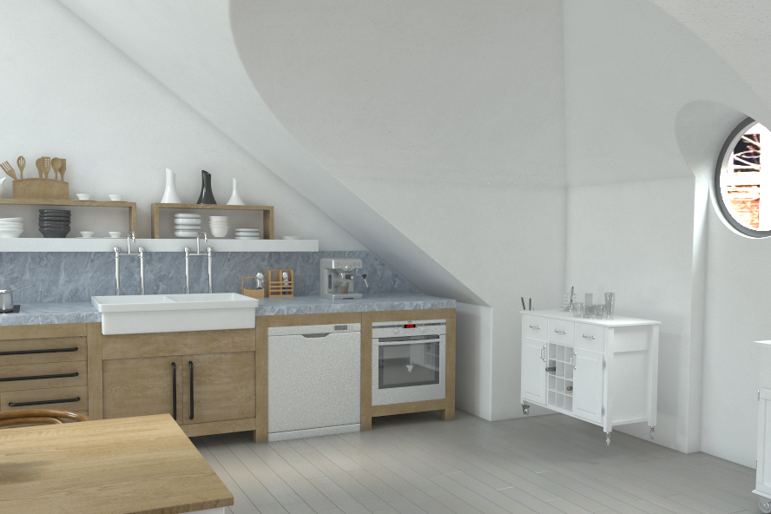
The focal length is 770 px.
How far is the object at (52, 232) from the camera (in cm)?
547.5
